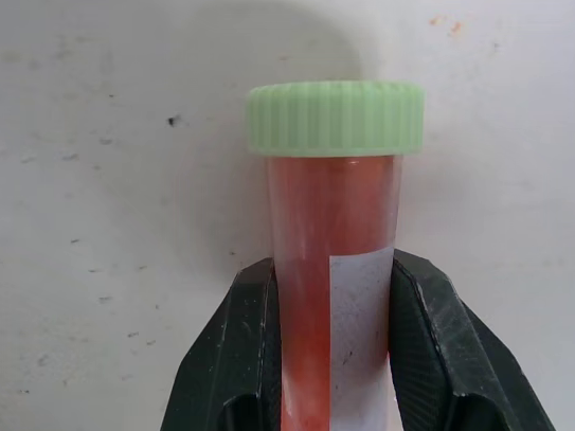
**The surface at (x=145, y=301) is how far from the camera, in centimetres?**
10.4 centimetres from the camera.

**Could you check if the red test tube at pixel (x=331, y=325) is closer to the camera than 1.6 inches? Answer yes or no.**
no

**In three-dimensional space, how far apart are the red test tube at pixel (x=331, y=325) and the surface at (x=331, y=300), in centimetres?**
I'd say 0.5 centimetres.

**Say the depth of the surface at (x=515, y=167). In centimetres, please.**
Maybe 10.1 centimetres.

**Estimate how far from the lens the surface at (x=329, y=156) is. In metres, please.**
Roughly 0.070 metres from the viewpoint.

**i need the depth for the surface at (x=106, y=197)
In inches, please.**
3.8 inches from the camera.

